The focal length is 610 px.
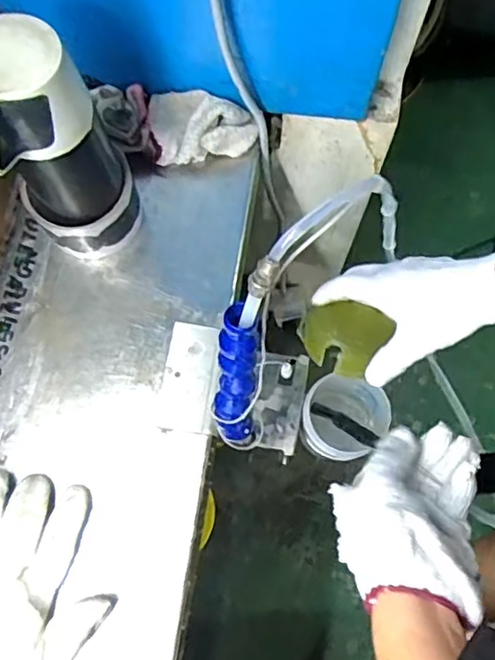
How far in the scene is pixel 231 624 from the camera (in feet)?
3.481

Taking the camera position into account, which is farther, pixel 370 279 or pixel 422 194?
pixel 422 194

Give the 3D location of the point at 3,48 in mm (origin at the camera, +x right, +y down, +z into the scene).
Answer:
(-130, -151, 324)

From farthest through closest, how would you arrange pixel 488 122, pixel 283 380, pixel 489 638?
pixel 488 122
pixel 283 380
pixel 489 638

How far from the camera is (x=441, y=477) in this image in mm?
436

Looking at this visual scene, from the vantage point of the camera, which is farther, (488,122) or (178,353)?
(488,122)

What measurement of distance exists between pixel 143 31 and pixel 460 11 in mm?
1034

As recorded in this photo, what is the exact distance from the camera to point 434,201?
47.98 inches

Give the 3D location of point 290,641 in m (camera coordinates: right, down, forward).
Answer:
(0.076, 0.555, 1.085)

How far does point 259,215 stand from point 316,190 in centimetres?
11.1

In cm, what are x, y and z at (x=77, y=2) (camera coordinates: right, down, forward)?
(-11.8, -22.7, 41.8)

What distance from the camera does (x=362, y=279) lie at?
48.0 cm

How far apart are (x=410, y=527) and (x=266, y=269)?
0.180 meters

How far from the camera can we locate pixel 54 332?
0.490 m

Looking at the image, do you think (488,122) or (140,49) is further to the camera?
(488,122)

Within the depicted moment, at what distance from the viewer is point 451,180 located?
4.054 feet

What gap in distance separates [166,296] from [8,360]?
0.136m

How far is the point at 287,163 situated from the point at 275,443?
27.2 centimetres

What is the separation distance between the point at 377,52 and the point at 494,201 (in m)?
0.928

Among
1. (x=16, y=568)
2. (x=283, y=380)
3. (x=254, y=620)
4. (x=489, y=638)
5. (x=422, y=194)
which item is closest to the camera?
(x=489, y=638)

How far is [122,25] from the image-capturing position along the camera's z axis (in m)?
0.438

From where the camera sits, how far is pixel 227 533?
1.070 metres

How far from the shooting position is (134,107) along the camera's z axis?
1.660 ft
